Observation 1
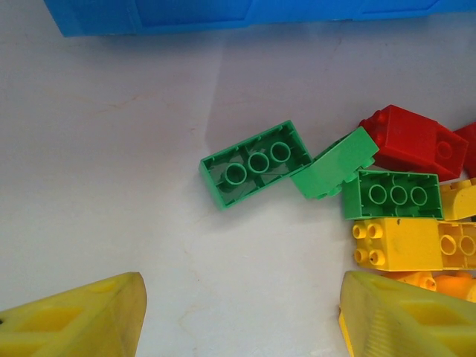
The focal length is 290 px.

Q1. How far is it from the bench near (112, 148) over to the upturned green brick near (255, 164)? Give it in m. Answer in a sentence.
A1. The vector from the bench near (112, 148) to the upturned green brick near (255, 164) has a length of 0.090 m.

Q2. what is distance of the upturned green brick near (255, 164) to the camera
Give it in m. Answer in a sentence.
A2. The distance between the lens and the upturned green brick near (255, 164) is 0.182 m.

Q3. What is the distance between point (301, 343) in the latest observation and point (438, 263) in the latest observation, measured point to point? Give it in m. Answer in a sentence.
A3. A straight line from point (301, 343) in the latest observation to point (438, 263) in the latest observation would be 0.097 m long.

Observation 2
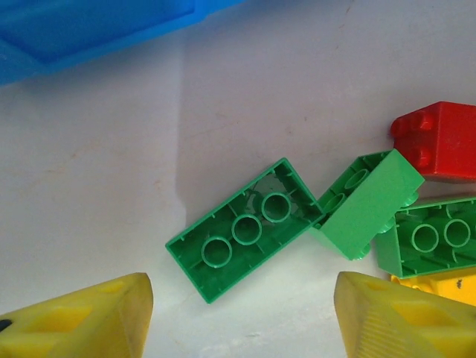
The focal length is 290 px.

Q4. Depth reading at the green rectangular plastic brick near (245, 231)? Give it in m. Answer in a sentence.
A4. Seen from the camera, the green rectangular plastic brick near (245, 231) lies at a depth of 0.131 m.

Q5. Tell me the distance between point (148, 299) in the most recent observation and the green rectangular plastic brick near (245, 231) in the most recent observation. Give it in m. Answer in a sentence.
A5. The distance of point (148, 299) in the most recent observation from the green rectangular plastic brick near (245, 231) in the most recent observation is about 0.053 m.

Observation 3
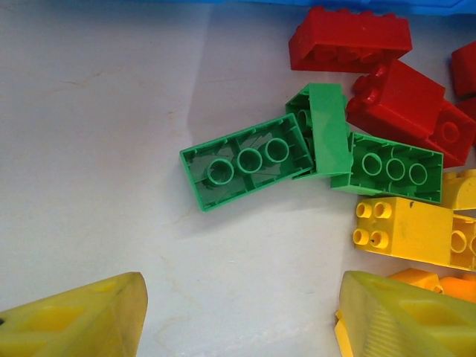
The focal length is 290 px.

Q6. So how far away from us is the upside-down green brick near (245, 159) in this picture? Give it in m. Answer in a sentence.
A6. From where the picture was taken, the upside-down green brick near (245, 159) is about 0.152 m away.

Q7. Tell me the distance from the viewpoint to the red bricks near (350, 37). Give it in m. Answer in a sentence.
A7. Relative to the camera, the red bricks near (350, 37) sit at a depth of 0.159 m.

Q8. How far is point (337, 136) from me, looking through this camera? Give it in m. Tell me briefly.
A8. Point (337, 136) appears at a camera distance of 0.149 m.

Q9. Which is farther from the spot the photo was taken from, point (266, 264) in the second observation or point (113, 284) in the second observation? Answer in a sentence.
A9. Looking at point (266, 264) in the second observation and point (113, 284) in the second observation, the one further back is point (266, 264) in the second observation.

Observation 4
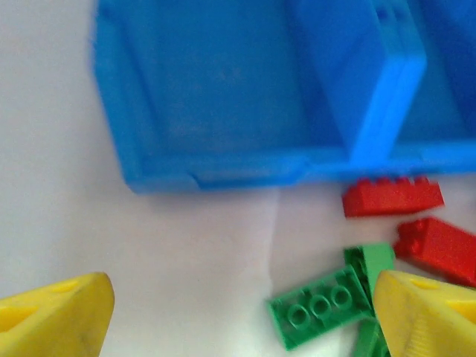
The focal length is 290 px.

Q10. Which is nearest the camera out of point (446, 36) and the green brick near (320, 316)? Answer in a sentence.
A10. Between point (446, 36) and the green brick near (320, 316), the one that comes first in depth is the green brick near (320, 316).

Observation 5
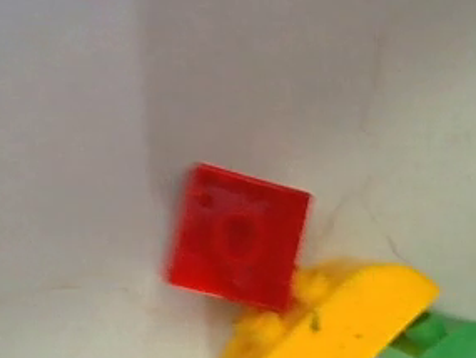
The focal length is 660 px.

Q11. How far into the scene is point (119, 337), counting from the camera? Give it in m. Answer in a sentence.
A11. From where the picture was taken, point (119, 337) is about 0.182 m away.

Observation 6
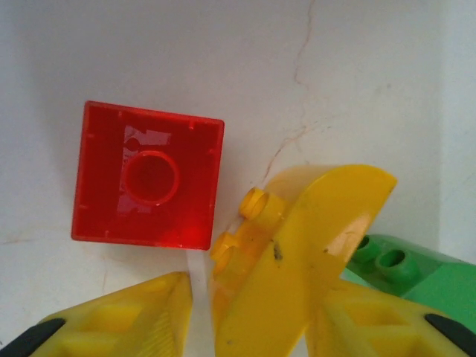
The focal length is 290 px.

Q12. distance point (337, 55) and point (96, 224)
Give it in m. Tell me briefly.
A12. As the crow flies, point (337, 55) to point (96, 224) is 0.089 m.

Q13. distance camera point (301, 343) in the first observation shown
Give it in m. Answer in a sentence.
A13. Point (301, 343) in the first observation shown sits 0.181 m from the camera.

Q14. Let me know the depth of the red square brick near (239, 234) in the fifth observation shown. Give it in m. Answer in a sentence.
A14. Measured from the camera, the red square brick near (239, 234) in the fifth observation shown is 0.169 m away.

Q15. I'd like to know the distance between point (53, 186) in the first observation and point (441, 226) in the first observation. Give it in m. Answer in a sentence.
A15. The estimated distance from point (441, 226) in the first observation to point (53, 186) in the first observation is 0.247 m.

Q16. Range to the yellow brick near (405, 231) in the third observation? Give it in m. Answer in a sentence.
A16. The yellow brick near (405, 231) in the third observation sits 0.154 m from the camera.

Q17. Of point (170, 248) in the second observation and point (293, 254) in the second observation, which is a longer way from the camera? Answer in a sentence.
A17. Of the two, point (170, 248) in the second observation and point (293, 254) in the second observation, the farther is point (293, 254) in the second observation.

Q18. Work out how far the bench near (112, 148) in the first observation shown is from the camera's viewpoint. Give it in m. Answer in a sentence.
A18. The z-distance from the camera to the bench near (112, 148) in the first observation shown is 0.182 m.

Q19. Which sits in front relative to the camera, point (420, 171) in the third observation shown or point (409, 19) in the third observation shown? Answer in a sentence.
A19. Point (420, 171) in the third observation shown and point (409, 19) in the third observation shown differ in depth, and the closer of them is point (420, 171) in the third observation shown.

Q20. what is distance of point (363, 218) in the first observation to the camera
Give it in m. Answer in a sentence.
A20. From the lens, point (363, 218) in the first observation is about 0.189 m away.

